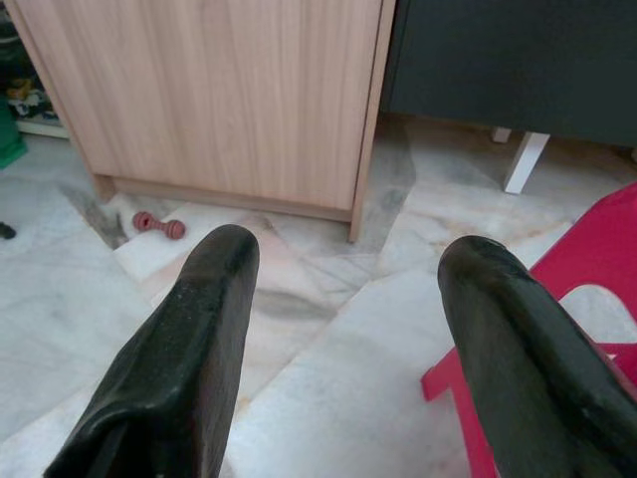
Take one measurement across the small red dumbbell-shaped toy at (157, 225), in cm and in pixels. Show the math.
Real span: about 11.0 cm
Endpoints: (134, 219), (186, 233)
Span in pixels = sqrt((186 - 134)^2 + (233 - 219)^2) = 54 px
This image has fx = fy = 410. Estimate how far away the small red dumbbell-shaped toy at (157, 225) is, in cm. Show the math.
Distance from the camera = focal length * real span / span in pixels = 410 * 11.0 / 54 = 83.5 cm
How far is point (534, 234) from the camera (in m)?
0.891
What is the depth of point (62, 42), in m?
0.627
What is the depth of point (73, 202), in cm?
88.0
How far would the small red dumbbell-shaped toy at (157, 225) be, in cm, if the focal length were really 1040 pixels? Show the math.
Distance from the camera = focal length * real span / span in pixels = 1040 * 11.0 / 54 = 211.9 cm
